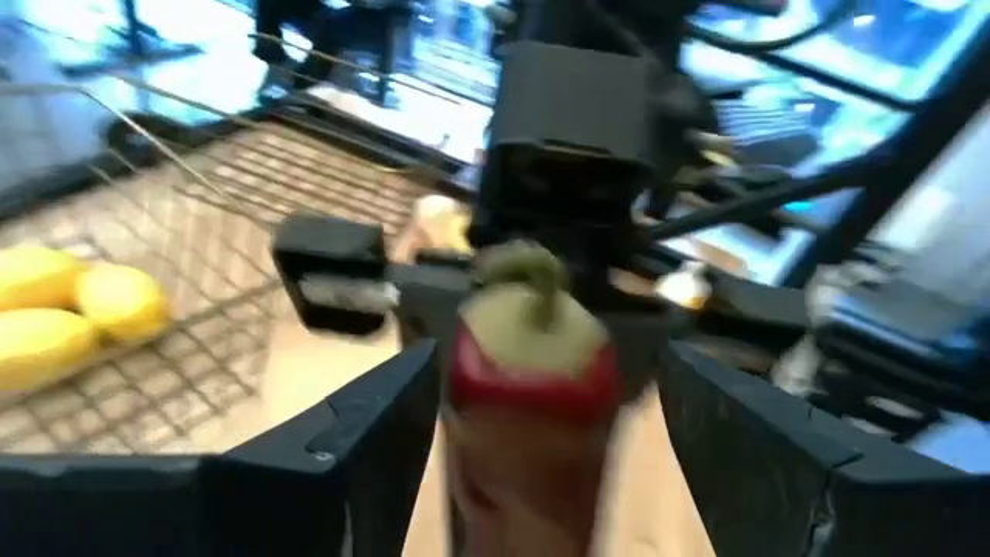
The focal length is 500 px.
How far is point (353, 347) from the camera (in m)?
0.427
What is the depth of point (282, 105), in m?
0.707
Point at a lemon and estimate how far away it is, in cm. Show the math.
Pixel: (121, 302)
Opposite edges: (89, 271), (160, 333)
Apparent size = sqrt((160 - 89)^2 + (333 - 271)^2) = 94 px
Real size ≈ 6.7 cm
Distance from the camera = focal length * real size / apparent size = 500 * 6.7 / 94 = 35.6 cm
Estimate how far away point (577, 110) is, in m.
0.160
